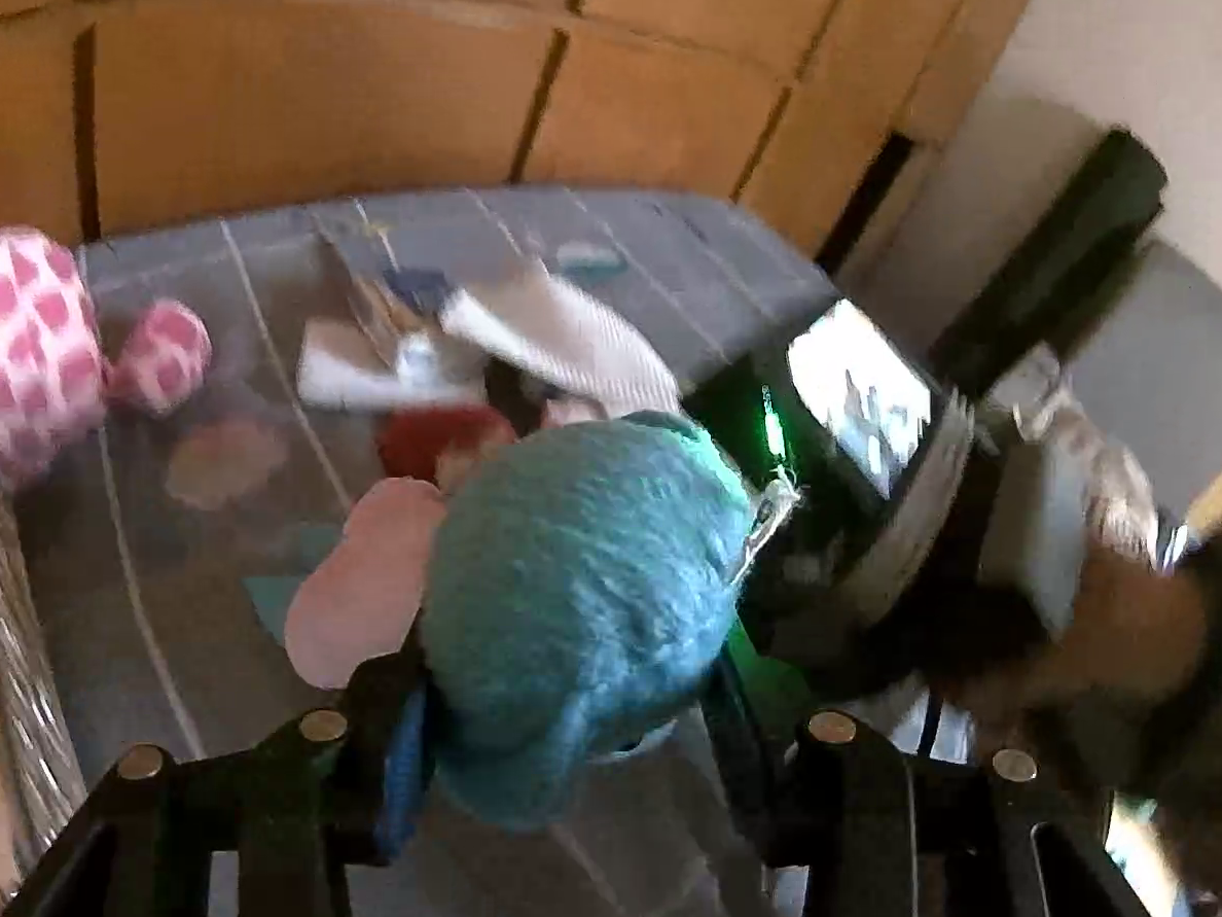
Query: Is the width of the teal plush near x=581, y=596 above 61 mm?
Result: Nope
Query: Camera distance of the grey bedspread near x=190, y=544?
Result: 225 mm
